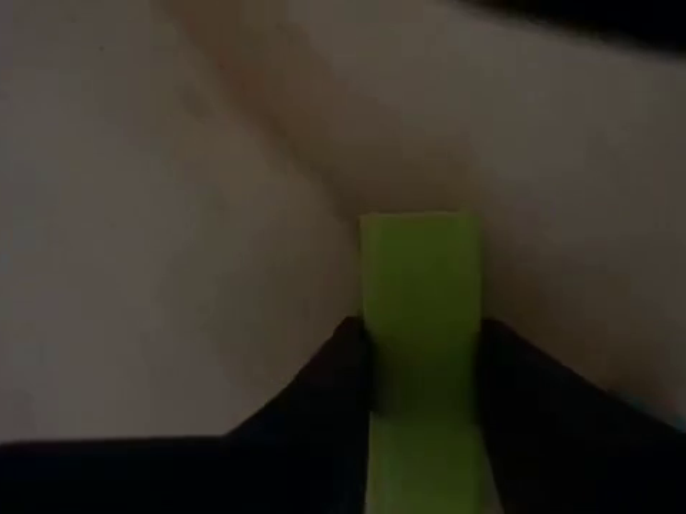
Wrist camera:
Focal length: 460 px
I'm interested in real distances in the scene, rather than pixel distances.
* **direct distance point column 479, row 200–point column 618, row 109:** 1.3 inches
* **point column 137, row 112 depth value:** 4.3 inches
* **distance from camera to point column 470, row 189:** 3.9 inches
